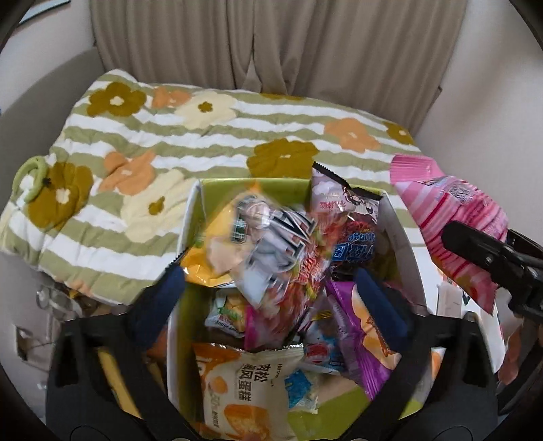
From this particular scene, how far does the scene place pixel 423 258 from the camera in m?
0.367

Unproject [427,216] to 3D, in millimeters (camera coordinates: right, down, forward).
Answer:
(97, 4, 102)

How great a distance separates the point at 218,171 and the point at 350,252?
1.822ft

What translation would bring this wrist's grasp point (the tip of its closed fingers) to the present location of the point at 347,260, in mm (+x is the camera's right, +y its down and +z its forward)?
(83, 20, 79)

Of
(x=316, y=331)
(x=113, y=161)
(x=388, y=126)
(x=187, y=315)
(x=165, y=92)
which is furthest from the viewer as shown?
(x=388, y=126)

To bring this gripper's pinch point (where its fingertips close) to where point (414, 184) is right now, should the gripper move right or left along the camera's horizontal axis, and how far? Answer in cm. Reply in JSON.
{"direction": "right", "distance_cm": 9.2}

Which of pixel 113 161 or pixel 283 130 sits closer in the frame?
pixel 113 161

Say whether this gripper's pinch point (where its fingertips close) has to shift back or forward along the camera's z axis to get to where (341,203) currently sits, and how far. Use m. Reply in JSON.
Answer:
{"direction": "forward", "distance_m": 0.087}

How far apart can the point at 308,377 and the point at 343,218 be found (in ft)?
0.575

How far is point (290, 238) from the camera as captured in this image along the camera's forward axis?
18.1 centimetres

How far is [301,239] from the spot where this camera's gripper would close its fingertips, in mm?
62

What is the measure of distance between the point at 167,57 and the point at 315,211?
49.26 inches

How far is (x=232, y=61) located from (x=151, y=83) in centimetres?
52.7

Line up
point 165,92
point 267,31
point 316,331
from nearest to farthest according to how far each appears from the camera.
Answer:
point 316,331 < point 267,31 < point 165,92

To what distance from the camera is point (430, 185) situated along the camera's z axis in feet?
0.334

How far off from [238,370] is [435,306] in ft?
1.347

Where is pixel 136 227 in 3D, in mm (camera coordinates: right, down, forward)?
(-371, 49, 492)

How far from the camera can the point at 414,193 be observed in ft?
0.357

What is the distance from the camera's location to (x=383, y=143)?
0.928m

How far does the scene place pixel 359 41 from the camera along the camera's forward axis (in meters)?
0.782

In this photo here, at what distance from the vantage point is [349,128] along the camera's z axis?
93.2 cm

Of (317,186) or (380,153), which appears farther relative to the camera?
(380,153)

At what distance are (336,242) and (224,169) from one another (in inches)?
21.54

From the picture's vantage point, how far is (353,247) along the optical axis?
0.686 ft

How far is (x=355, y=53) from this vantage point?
84.3 centimetres

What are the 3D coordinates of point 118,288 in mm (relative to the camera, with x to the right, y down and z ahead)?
(-373, 193, 386)
